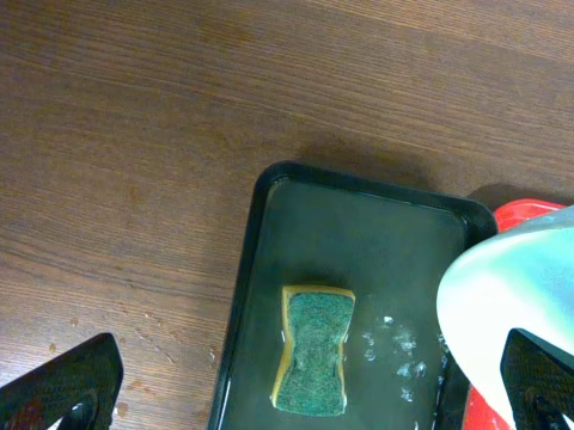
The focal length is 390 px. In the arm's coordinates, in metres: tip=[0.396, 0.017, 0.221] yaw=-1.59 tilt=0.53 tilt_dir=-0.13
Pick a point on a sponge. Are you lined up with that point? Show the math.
Sponge: at (317, 306)
Where the gripper would land: (295, 276)
Gap right in the image ≈ 0.016 m
Gap up in the image ≈ -0.020 m
Image right, in the arm's axes = (cos(yaw), sin(yaw)) = (cos(-1.59), sin(-1.59)) = (-0.019, -1.000)
Image up, in the arm's axes = (-sin(yaw), cos(yaw)) = (1.000, -0.019)
Move = gap right × image right + gap up × image up = 0.016 × (-0.019, -1.000) + (-0.020) × (1.000, -0.019) = (-0.020, -0.016) m
New position = tip + move = (0.396, 0.017) + (-0.020, -0.016) = (0.376, 0.001) m
Distance to move = √((-0.020)² + (-0.016)²) = 0.026 m
Lined up (within 0.02 m)? 0.026 ≥ 0.02, so no
